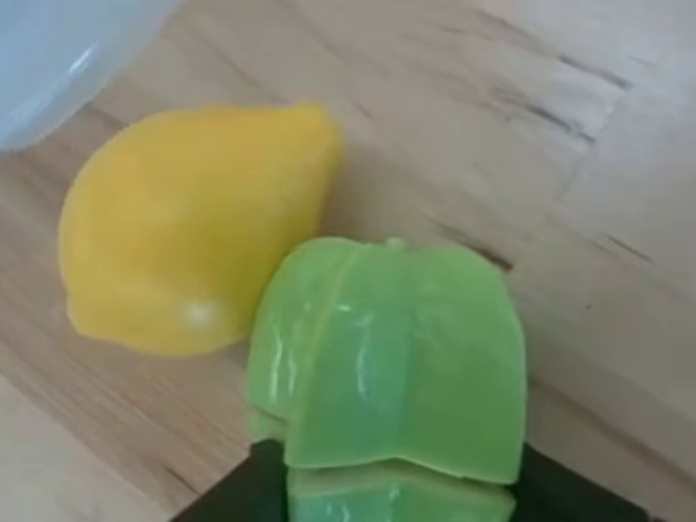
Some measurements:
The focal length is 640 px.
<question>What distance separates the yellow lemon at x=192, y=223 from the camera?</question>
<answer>~10.2 cm.</answer>
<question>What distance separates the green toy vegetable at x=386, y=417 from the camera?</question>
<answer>~8.8 cm.</answer>
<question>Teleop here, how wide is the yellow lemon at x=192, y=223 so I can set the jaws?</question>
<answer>~4.4 cm.</answer>
